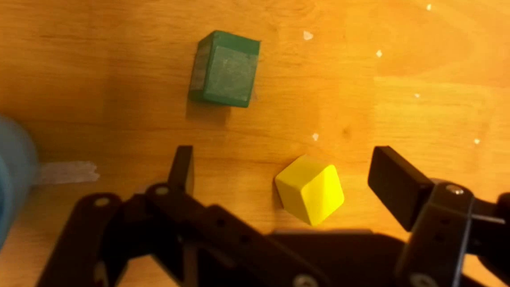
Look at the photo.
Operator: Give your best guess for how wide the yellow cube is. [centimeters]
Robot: Looks like 4.8cm.
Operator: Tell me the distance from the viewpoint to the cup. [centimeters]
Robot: I'd estimate 16.9cm.
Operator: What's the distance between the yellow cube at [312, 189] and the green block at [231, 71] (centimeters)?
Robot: They're about 9.5cm apart.
